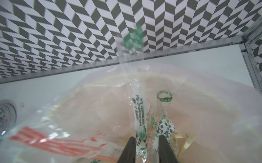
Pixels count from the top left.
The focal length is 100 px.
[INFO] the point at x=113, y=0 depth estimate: 20.4cm
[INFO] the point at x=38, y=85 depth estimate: 43.7cm
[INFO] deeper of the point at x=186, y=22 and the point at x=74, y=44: The point at x=74, y=44
